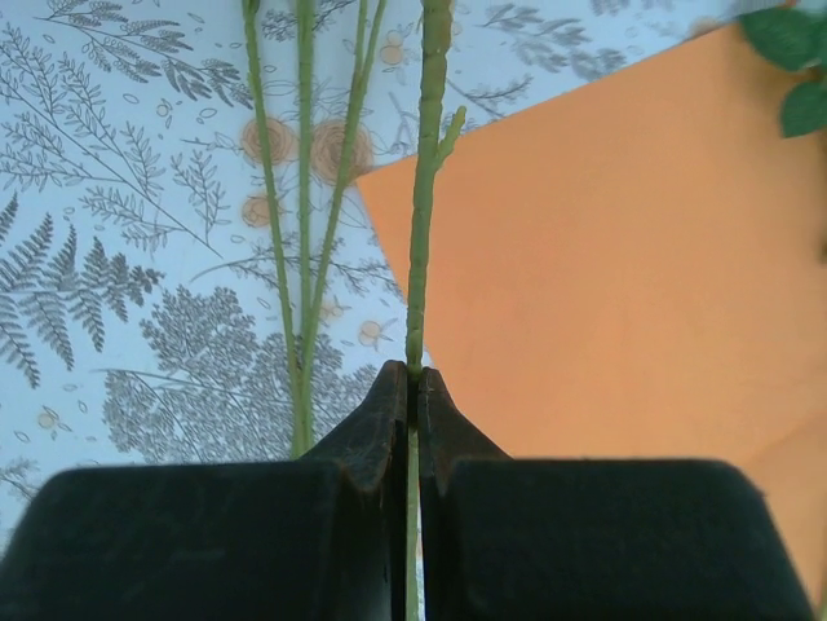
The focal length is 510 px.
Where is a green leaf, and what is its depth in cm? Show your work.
Location: (805, 102)
Edges: (803, 83), (803, 133)
Size in pixels = 133 − 83 = 50 px
Physical size ≈ 3.3 cm
Depth = focal length × physical size ÷ size in pixels = 510 × 3.3 ÷ 50 = 33.7 cm
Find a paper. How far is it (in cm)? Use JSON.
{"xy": [627, 281], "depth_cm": 33.2}
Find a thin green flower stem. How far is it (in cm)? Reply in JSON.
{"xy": [286, 291], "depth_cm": 29.1}
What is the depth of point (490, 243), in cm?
31.3
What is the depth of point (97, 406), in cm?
27.7
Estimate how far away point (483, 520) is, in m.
0.031
